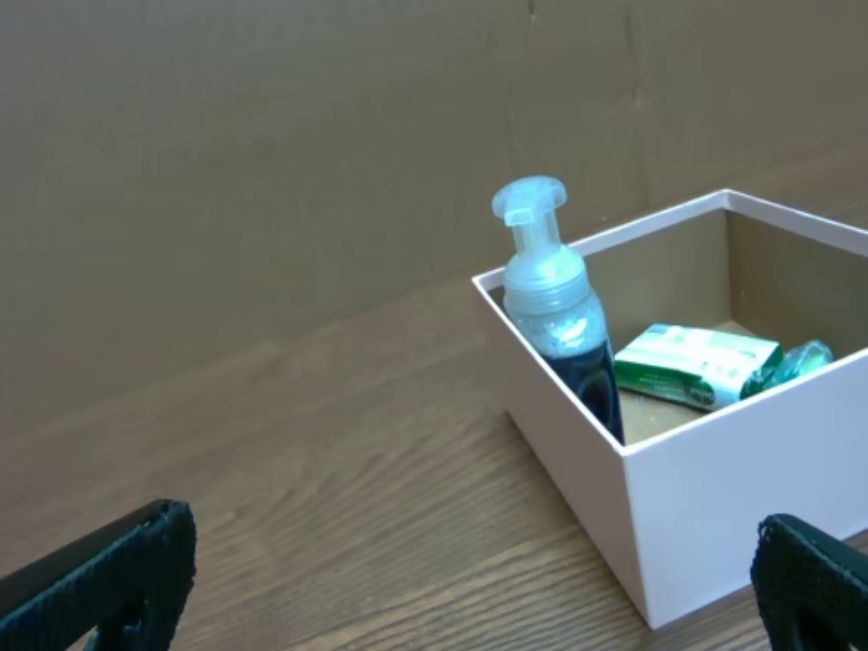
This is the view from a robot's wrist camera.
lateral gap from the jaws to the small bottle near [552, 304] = 3.8 centimetres right
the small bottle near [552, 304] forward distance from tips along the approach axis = 18.8 centimetres
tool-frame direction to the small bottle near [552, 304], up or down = down
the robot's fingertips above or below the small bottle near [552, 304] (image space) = below
